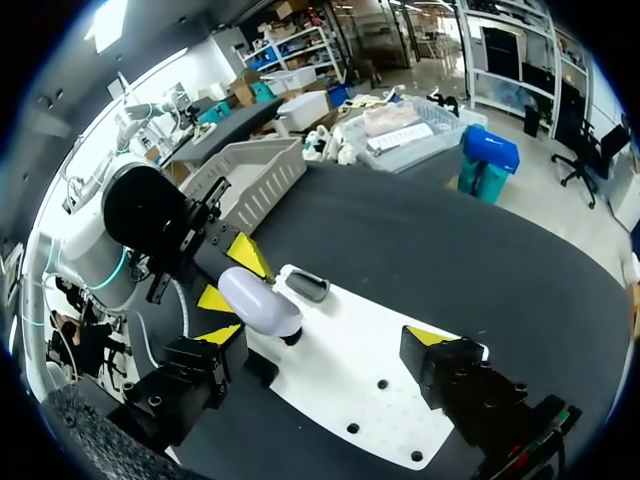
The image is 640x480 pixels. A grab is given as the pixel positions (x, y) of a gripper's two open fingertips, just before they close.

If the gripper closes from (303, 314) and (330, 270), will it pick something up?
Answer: Yes

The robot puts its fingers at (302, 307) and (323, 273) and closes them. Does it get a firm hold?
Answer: Yes

